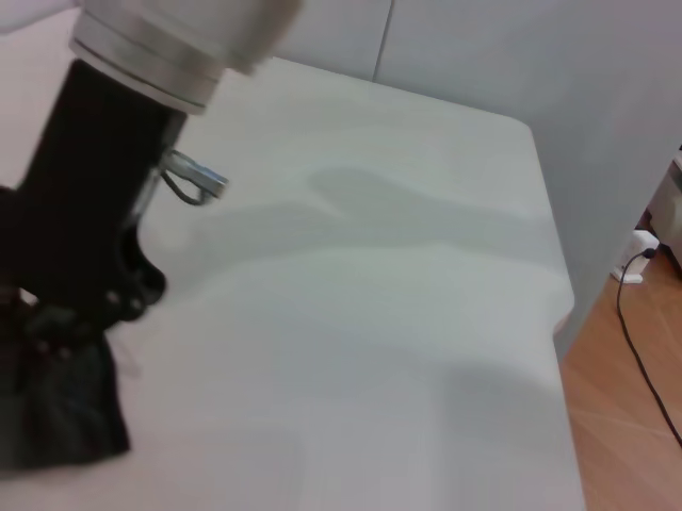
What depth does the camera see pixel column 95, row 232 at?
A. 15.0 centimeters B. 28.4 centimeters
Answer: B. 28.4 centimeters
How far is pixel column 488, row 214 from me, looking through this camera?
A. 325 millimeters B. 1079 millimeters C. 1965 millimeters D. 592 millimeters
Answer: D. 592 millimeters
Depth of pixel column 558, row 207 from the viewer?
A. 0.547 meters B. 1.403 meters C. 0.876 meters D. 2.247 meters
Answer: C. 0.876 meters
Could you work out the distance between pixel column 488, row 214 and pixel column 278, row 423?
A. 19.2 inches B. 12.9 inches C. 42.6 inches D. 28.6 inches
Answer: B. 12.9 inches
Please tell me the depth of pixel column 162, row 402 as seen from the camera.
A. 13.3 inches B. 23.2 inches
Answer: A. 13.3 inches
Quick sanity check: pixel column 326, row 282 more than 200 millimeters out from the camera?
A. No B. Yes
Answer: B. Yes
